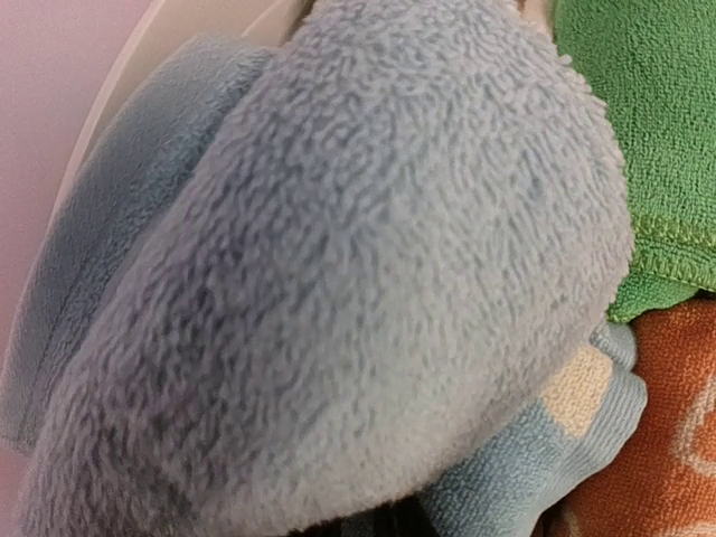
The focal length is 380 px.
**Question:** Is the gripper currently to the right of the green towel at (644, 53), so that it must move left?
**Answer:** No.

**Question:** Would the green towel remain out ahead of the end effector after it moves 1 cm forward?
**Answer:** Yes.

